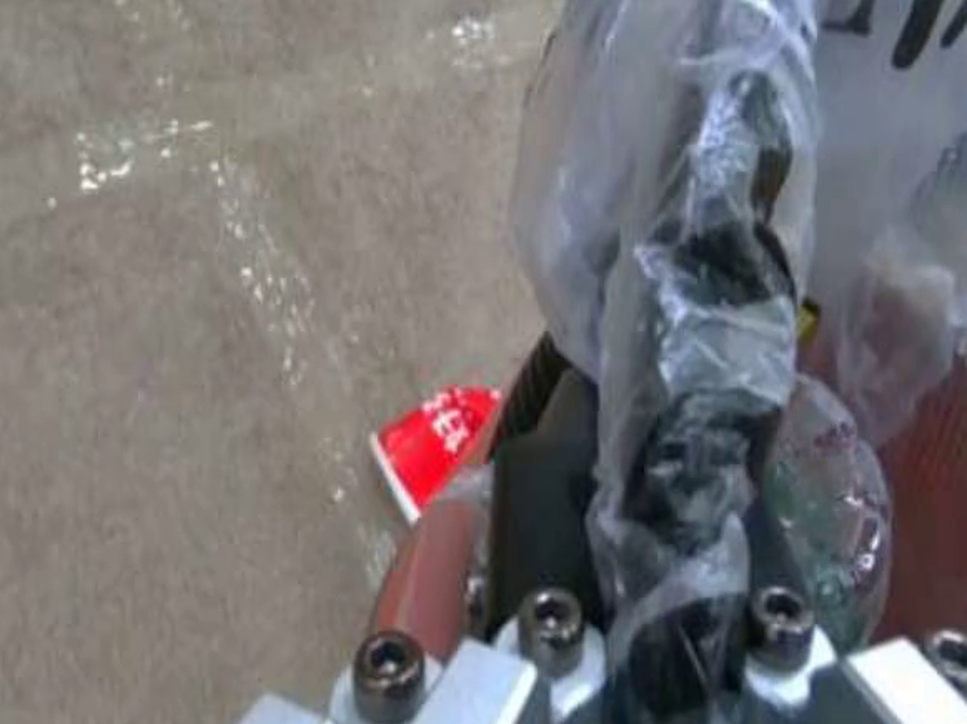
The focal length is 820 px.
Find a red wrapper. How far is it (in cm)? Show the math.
Location: (436, 431)
Opposite edges: (386, 486), (479, 386)
Size in the image = sqrt((479 - 386)^2 + (486 - 386)^2) = 137 px
True size ≈ 8.7 cm
Depth = focal length * true size / size in the image = 820 * 8.7 / 137 = 52.1 cm
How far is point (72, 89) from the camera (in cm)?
55.2
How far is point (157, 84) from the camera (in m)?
0.58
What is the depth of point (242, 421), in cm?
52.1
